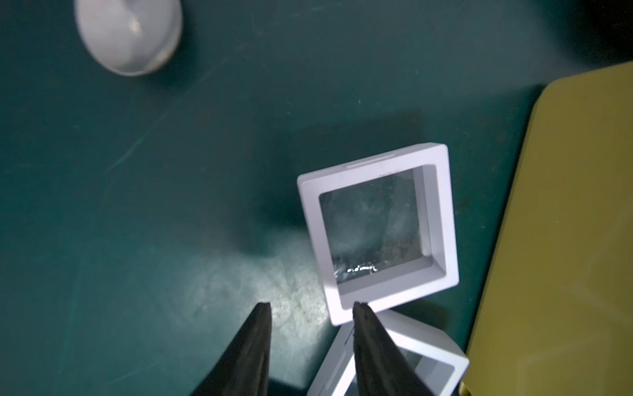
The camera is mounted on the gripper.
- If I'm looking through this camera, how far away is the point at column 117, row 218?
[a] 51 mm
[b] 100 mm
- b
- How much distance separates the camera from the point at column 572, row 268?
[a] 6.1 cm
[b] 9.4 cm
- b
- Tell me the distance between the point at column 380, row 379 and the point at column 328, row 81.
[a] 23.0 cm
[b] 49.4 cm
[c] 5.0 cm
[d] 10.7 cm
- d
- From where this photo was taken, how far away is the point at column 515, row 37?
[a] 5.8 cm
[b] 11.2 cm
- b
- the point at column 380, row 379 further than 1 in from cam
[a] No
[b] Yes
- b
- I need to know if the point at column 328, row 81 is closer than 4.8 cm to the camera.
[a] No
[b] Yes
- a
